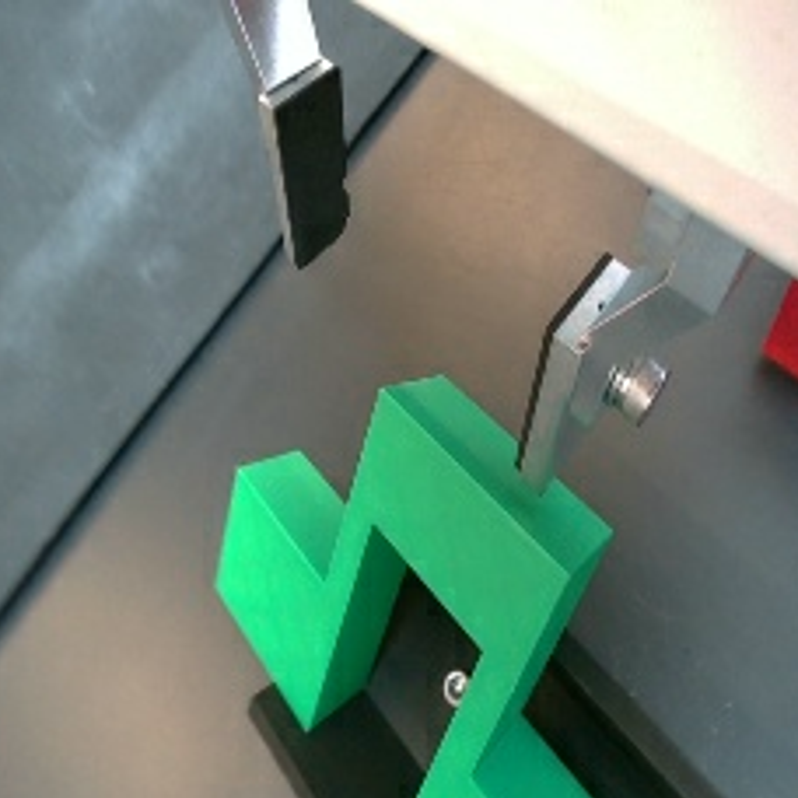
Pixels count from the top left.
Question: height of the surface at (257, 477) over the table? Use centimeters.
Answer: 5.6 cm

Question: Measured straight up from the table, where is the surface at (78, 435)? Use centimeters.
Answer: 2.0 cm

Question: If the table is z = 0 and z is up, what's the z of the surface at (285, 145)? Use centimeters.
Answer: 12.5 cm

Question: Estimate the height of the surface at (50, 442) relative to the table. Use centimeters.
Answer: 2.5 cm

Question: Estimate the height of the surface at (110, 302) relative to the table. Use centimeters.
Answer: 3.6 cm

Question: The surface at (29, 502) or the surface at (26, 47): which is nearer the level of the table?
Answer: the surface at (29, 502)

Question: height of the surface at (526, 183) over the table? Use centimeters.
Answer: 0.0 cm

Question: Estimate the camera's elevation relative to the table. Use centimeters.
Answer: 21.7 cm

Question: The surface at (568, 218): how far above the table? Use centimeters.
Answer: 0.0 cm

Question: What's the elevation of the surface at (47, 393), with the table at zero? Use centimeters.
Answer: 3.5 cm

